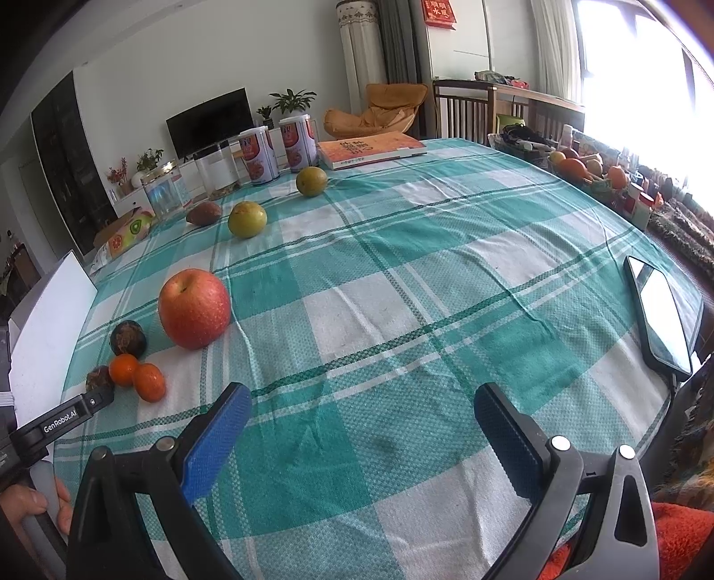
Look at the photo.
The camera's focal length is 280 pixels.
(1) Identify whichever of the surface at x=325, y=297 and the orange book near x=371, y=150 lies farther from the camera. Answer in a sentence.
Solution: The orange book near x=371, y=150 is more distant.
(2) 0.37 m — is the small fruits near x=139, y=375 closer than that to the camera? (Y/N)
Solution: Y
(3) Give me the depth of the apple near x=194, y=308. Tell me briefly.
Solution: Around 0.182 m.
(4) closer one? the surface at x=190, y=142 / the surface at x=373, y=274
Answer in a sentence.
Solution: It's the surface at x=373, y=274.
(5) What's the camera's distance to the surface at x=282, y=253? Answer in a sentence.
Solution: It's about 0.291 m away.
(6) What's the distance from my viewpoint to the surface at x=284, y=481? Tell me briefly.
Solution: Roughly 0.128 m.
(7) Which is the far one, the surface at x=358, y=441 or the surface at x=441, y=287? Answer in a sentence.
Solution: The surface at x=441, y=287 is further away.
